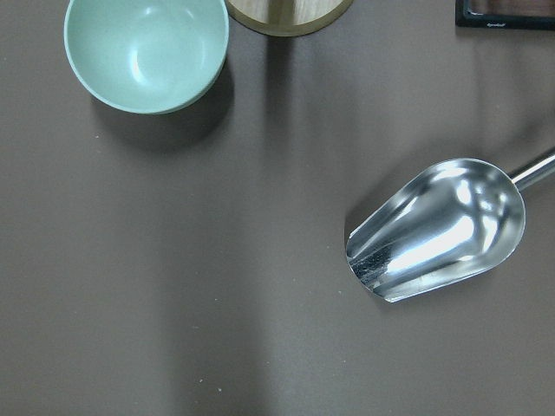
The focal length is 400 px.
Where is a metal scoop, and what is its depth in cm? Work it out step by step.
Location: (453, 223)
Opposite edges: (436, 165), (476, 274)
Span in pixels = √((476 − 436)² + (274 − 165)²) = 116 px
Actual span ≈ 9.8 cm
Distance from the camera = focal length × actual span / span in pixels = 400 × 9.8 / 116 = 33.8 cm
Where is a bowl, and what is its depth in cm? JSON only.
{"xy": [147, 56], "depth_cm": 37.0}
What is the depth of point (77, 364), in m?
0.373
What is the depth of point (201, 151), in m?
0.374
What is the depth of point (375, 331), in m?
0.368
